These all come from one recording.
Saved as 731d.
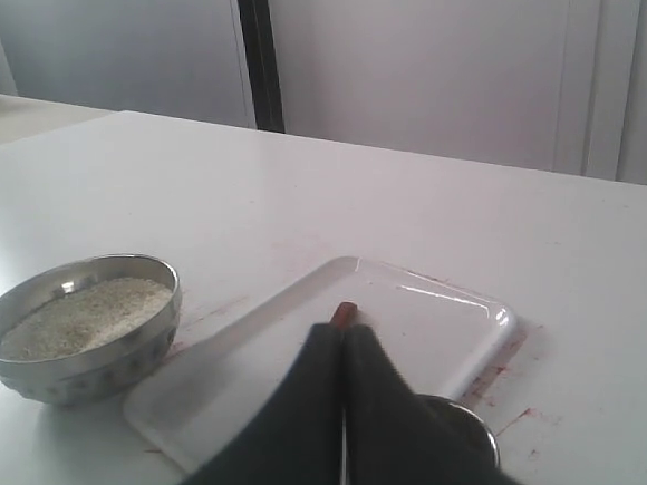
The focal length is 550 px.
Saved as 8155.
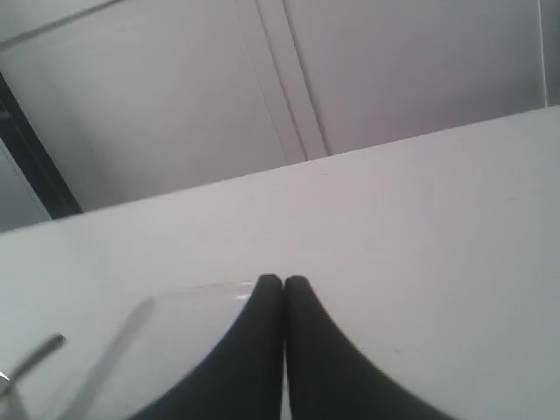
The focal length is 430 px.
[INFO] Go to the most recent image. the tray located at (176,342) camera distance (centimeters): 44
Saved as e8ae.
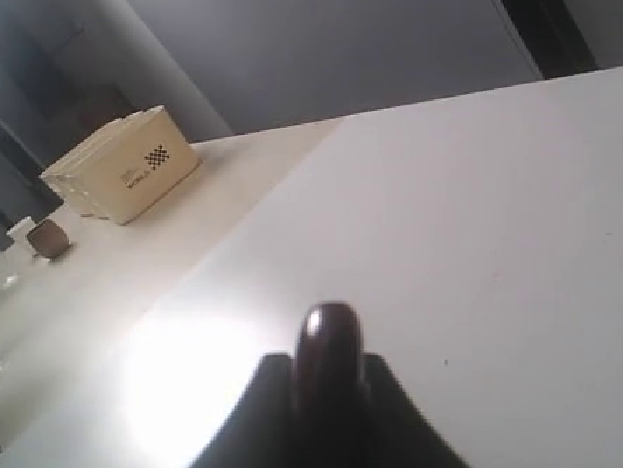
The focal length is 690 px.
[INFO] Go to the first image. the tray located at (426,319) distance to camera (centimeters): 46
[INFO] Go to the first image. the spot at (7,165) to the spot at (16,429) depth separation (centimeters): 59
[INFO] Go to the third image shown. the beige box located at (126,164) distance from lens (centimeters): 143
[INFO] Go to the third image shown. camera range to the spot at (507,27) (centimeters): 124
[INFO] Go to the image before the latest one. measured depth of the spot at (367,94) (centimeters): 109
